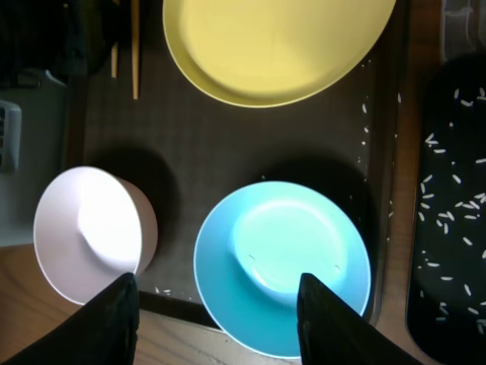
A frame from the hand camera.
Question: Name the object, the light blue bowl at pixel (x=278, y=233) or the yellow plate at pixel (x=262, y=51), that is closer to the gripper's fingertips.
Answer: light blue bowl

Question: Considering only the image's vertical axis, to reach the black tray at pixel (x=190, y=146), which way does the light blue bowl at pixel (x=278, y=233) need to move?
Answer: up

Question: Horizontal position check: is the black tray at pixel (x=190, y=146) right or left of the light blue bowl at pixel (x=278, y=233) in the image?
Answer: left

